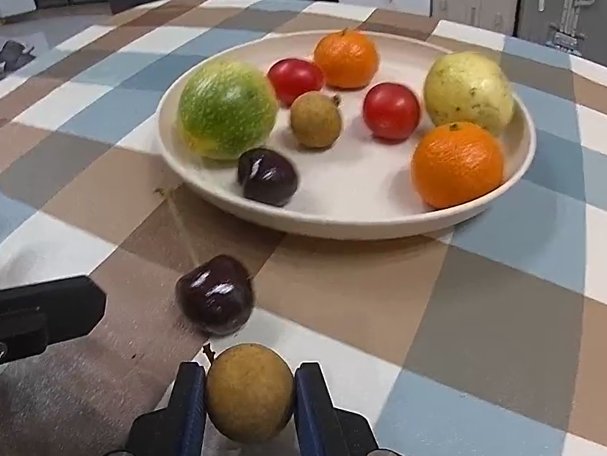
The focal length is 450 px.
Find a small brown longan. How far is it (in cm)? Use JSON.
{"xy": [250, 403], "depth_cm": 11.1}
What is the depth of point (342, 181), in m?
0.221
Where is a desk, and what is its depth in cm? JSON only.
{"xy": [594, 348], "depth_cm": 14.4}
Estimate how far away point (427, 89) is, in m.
0.221
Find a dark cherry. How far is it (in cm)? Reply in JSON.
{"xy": [214, 294], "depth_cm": 16.2}
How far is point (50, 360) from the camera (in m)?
0.171
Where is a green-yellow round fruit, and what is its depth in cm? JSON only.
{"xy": [227, 110], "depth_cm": 20.8}
